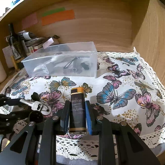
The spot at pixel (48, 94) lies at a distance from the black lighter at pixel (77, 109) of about 11.6 centimeters.
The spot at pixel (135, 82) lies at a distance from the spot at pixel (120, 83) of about 4.5 centimeters.
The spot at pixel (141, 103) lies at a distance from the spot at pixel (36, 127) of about 19.9 centimeters.
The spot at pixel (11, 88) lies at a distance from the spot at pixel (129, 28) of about 64.2 centimeters.
